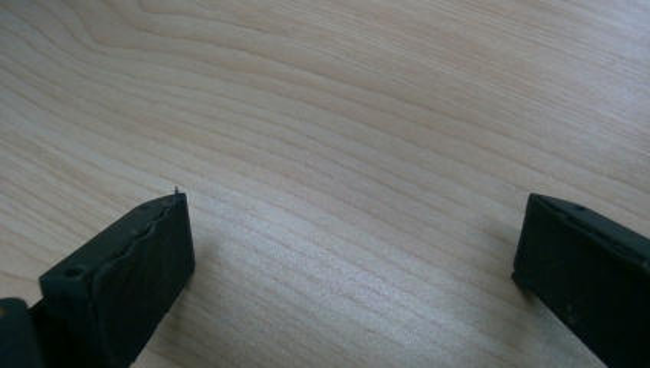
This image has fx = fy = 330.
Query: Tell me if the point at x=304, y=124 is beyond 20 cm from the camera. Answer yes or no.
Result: no
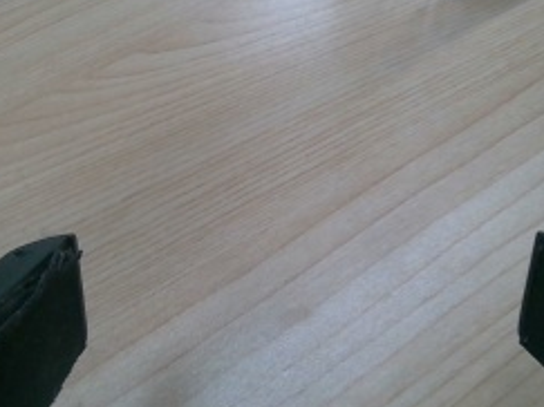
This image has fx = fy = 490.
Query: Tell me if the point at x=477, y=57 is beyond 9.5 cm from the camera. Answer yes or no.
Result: yes
